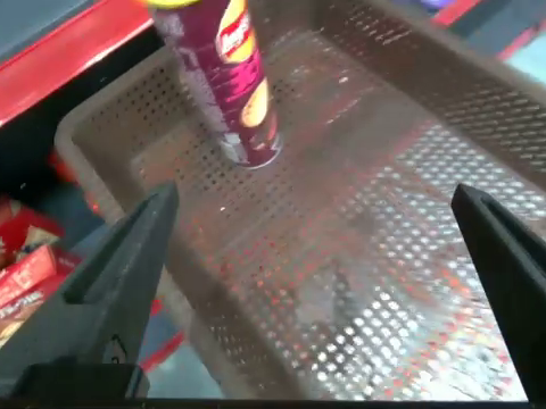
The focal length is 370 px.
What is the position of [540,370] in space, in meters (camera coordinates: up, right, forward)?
(-0.037, 0.060, 0.078)

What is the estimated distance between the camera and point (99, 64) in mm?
385

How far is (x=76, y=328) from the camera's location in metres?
0.073

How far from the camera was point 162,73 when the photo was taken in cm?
40.2

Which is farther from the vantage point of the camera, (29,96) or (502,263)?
(29,96)

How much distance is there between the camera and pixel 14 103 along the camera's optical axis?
1.186 ft

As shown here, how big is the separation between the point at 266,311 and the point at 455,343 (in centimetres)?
18.5

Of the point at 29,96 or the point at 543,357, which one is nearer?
the point at 543,357

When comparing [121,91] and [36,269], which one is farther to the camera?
[36,269]

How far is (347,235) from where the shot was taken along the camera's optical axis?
1.288 feet

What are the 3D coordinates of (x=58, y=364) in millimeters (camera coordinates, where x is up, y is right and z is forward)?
(-28, -38, 66)

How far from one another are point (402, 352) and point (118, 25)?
16.90 inches

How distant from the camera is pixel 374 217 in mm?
395

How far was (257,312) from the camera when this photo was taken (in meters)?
0.373

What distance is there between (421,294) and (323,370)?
122mm

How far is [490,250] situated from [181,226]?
361mm

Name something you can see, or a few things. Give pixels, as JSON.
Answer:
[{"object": "perforated brown tray", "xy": [407, 238]}]

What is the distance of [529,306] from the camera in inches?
3.23
